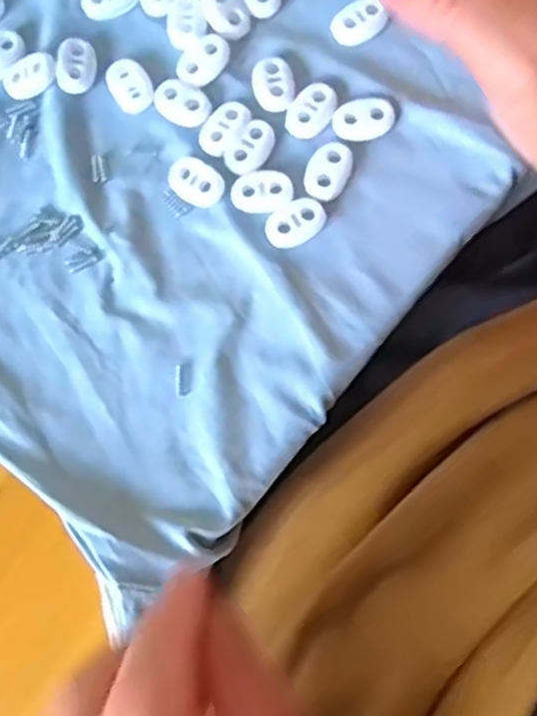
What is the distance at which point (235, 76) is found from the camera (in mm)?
296

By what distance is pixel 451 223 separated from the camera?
0.910 feet

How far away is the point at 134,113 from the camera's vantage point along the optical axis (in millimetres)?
297

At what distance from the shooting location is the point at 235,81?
29.5cm

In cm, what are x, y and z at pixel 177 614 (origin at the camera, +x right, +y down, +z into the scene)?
(-2.2, 6.1, 18.1)

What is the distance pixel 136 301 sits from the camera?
283mm

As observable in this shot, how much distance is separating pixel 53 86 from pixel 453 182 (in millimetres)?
159

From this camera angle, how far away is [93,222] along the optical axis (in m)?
0.288

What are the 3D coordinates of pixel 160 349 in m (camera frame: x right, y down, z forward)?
(-0.040, -0.003, 0.279)

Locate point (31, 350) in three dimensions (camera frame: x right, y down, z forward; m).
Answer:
(-0.088, -0.003, 0.282)

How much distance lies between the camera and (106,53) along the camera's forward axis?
30.4 cm

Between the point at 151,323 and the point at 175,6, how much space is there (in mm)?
127

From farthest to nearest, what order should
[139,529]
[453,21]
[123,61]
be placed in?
[123,61], [139,529], [453,21]

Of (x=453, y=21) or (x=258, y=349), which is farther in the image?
(x=258, y=349)

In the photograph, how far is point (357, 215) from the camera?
28.2 centimetres

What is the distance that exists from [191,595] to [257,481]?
83 mm

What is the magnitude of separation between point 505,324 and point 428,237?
0.044 m

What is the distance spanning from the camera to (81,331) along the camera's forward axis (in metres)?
0.283

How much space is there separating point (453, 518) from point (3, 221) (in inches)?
7.82

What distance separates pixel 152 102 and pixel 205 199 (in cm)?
4.7

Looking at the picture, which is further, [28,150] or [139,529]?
[28,150]

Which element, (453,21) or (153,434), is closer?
(453,21)

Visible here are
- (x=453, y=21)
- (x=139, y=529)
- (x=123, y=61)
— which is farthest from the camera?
(x=123, y=61)
